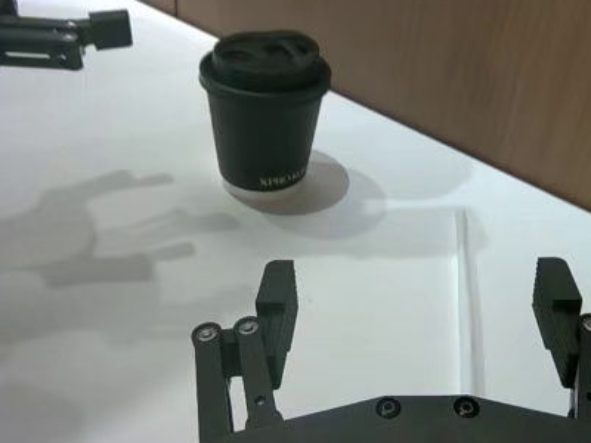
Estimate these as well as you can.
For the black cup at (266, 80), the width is 7.1 cm.
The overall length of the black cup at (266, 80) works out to 11.2 cm.
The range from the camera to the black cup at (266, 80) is 36.5 cm.
